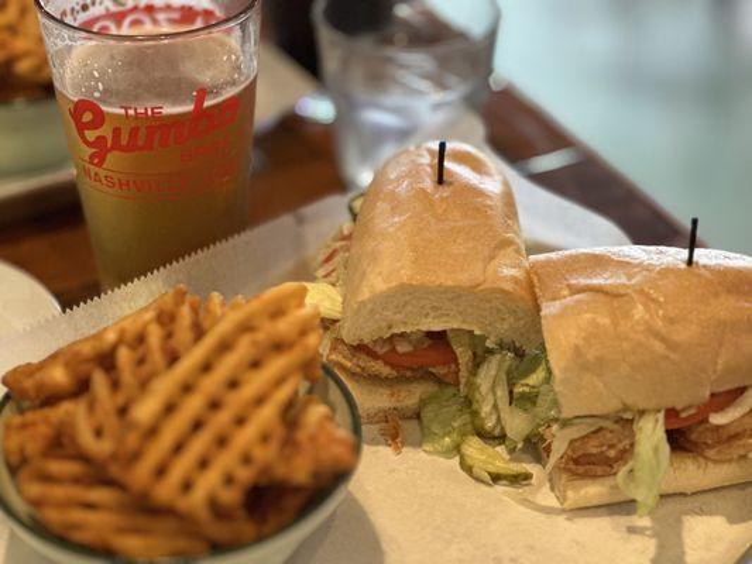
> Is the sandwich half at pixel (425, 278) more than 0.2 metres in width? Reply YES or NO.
NO.
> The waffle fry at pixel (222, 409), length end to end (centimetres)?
About 8.3 centimetres.
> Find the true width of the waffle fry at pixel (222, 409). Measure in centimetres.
About 4.3 centimetres.
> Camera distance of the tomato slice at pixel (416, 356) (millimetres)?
About 662 millimetres.
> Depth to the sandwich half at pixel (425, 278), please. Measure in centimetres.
About 63.9 centimetres.
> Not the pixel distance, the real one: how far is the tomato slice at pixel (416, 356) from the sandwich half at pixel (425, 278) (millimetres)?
About 39 millimetres.
